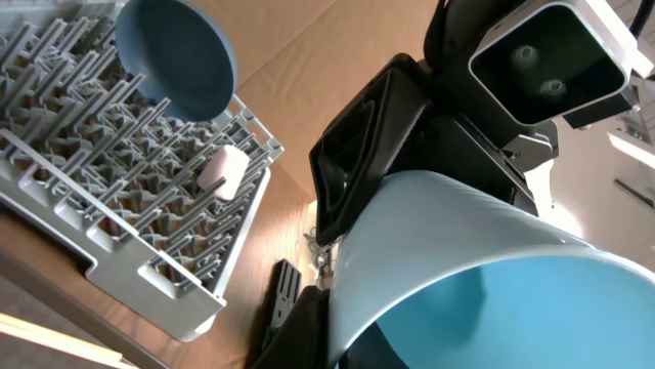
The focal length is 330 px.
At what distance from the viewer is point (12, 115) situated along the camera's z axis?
423mm

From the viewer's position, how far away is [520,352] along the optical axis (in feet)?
0.34

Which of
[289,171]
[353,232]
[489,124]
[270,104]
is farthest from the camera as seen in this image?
[289,171]

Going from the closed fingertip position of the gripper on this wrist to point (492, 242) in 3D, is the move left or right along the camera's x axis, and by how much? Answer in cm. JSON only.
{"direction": "right", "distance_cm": 3.0}

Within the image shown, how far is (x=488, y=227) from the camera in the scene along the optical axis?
6.7 centimetres

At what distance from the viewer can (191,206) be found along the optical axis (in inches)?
23.04

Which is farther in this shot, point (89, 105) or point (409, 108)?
point (89, 105)

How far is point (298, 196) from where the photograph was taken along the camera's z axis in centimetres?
101.8

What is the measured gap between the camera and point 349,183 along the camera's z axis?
0.422 ft

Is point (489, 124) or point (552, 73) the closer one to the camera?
point (552, 73)

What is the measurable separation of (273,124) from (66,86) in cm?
52.3

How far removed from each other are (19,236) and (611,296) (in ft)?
1.67

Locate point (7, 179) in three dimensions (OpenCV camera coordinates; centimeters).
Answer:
(-33.1, -0.5, 33.8)

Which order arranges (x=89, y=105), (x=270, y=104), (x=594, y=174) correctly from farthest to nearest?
(x=594, y=174)
(x=270, y=104)
(x=89, y=105)

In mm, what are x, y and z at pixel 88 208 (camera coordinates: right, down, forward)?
(-270, 27, 368)

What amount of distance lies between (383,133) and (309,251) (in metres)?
0.78

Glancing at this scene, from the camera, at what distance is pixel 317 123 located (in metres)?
0.96

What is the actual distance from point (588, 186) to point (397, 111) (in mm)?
4356

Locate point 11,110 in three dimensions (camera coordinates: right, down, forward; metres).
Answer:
(-0.405, -0.095, 0.420)

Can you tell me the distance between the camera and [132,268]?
1.294 ft

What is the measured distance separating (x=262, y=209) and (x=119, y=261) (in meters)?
0.43

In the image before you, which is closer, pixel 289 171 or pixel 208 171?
pixel 208 171

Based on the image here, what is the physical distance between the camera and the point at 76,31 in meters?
0.52

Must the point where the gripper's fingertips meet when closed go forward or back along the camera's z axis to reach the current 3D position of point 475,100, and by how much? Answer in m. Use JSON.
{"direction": "forward", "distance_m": 0.063}

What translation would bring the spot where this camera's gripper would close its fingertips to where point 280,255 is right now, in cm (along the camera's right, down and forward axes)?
(-11.2, 13.0, 67.4)

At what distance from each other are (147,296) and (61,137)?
26.3cm

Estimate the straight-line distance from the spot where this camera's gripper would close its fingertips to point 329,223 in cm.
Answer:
3.8
